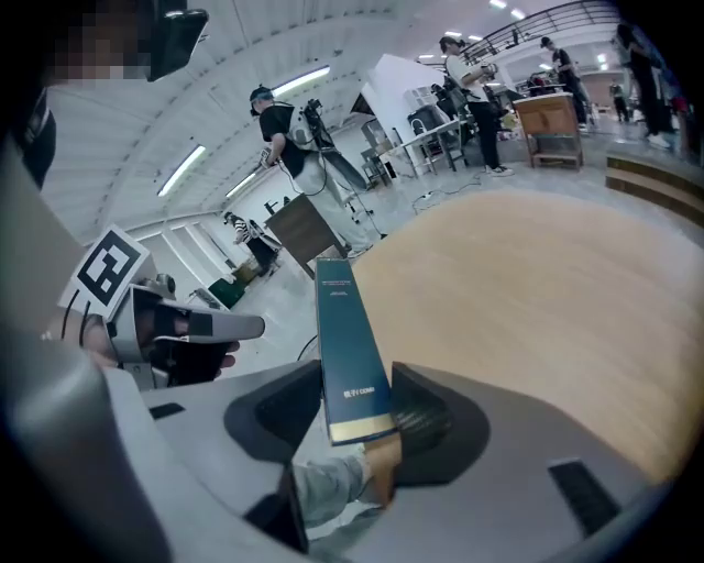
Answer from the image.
> Estimate the distance from the camera to the long dark-blue box near (349, 352). Answer in m.
Looking through the camera, the long dark-blue box near (349, 352) is about 0.10 m away.
> Is point (395, 164) or is point (251, 299) the farther one from the camera?
Between point (395, 164) and point (251, 299), the one lying at greater depth is point (395, 164).
> How far is point (420, 145) away from the long dark-blue box near (349, 352), in m?
The distance from point (420, 145) to the long dark-blue box near (349, 352) is 3.88 m.
> Quick sanity check: point (442, 316) more than 0.1 m out from the camera? (Y/N)
Y
> Which one is deeper in the image, point (420, 145) or point (406, 200)?
Of point (406, 200) and point (420, 145), the camera is farther from point (420, 145).
